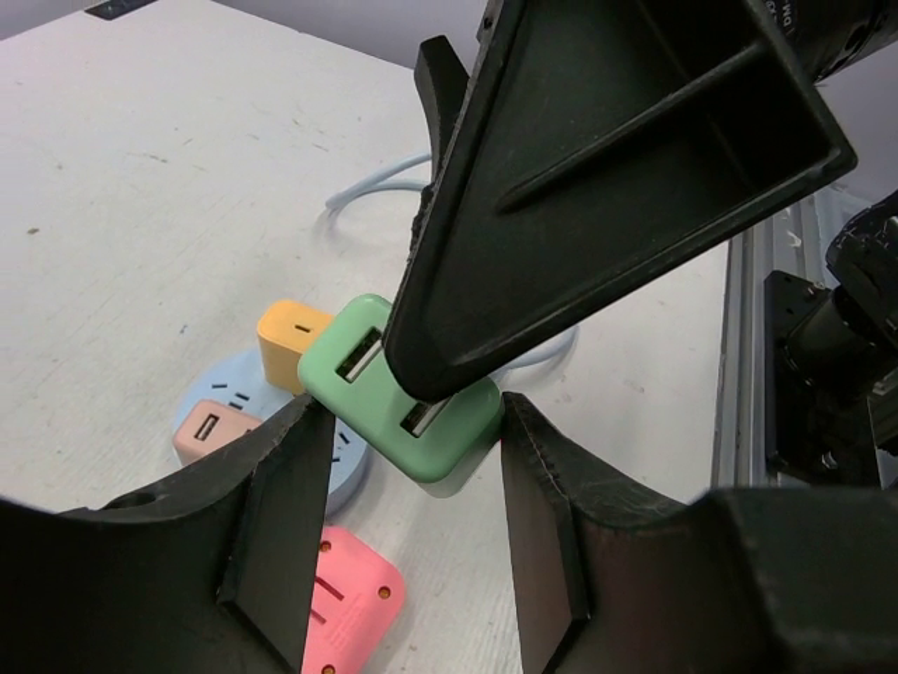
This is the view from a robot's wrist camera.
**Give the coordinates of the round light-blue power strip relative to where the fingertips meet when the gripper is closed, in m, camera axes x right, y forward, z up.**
-0.105, 0.148, -0.005

